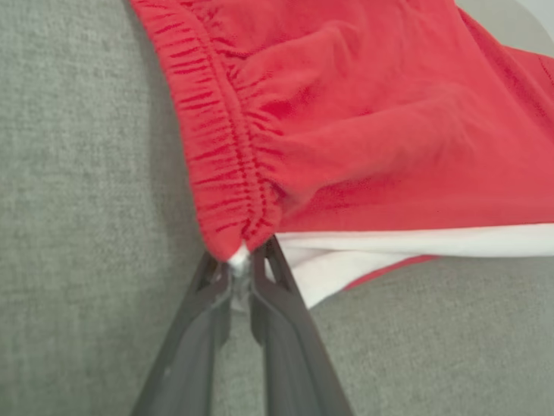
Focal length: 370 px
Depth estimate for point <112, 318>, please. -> roughly 8.3 centimeters
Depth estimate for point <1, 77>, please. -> roughly 8.0 centimeters
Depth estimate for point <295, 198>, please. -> roughly 11.1 centimeters
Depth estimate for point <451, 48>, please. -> roughly 20.9 centimeters
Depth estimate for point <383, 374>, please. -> roughly 12.9 centimeters
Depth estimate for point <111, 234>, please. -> roughly 8.6 centimeters
